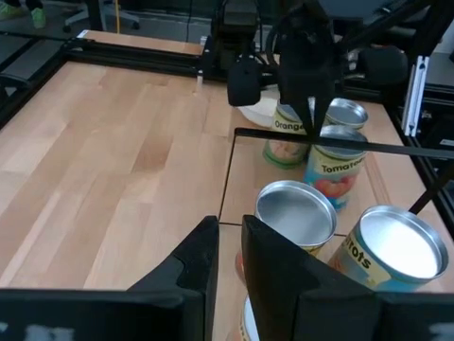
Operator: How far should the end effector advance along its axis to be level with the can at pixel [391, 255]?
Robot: Around 4.0 in
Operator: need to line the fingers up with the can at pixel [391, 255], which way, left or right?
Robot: Right
